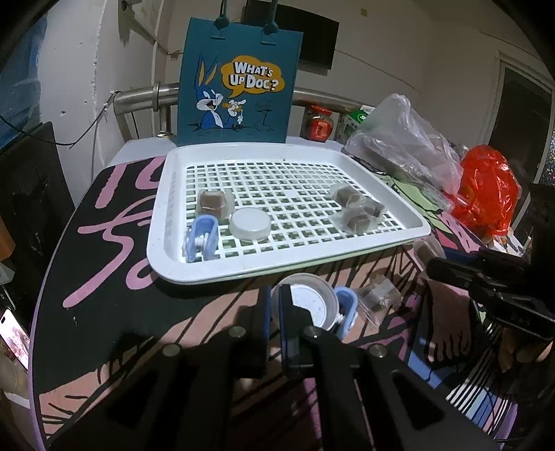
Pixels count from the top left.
I need the width of the white lid at pixel (249, 223). A rough figure will do.
38 millimeters
how far away is the white lid at pixel (249, 223) from the camera in this shot
A rough figure will do.
194 millimeters
Please tell me the depth of the white slotted tray as seen from the camera. A rough figure will do.
300 millimeters
